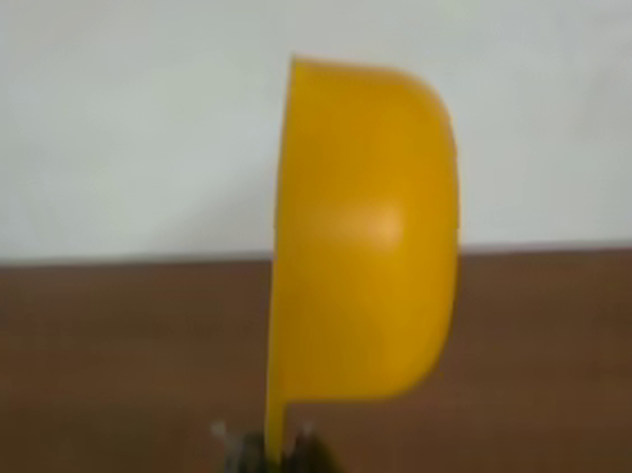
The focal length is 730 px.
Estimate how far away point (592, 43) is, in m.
0.431
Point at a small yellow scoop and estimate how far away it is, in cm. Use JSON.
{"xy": [368, 209], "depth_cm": 10.1}
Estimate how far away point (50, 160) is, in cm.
60.1
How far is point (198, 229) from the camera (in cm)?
62.4
